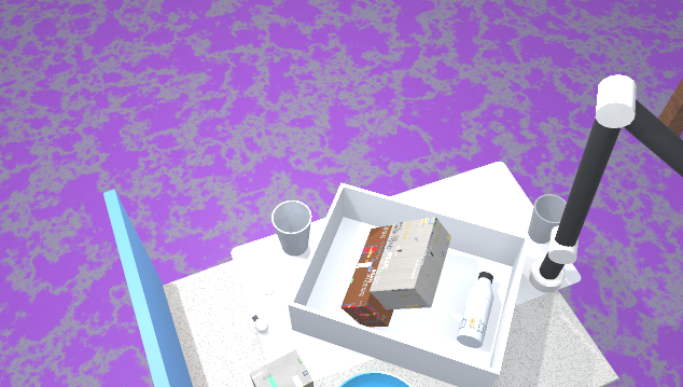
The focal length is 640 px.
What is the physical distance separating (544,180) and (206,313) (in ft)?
5.245

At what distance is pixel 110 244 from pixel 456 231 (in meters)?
1.458

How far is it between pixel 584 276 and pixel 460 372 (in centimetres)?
123.7

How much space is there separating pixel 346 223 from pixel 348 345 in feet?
0.970

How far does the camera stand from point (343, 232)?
1426 mm

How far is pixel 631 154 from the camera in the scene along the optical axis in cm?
254.6

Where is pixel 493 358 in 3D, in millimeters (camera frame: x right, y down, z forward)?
(288, 312, 1209)

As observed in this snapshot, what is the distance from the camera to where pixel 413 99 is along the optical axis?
2721 millimetres

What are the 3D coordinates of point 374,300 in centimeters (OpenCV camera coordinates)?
(6.3, 20.6, 123.4)

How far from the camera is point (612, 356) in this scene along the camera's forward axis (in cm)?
206.9

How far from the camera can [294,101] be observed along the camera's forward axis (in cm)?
271.6

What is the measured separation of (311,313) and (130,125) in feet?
5.715

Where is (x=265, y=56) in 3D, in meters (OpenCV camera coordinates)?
(-0.342, -0.615, 2.876)

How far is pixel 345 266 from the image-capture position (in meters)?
1.376

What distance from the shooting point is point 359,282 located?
1.270m

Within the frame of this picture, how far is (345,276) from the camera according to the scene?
136.2cm

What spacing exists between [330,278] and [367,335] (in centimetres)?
20.7

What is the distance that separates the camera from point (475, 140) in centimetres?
259.0
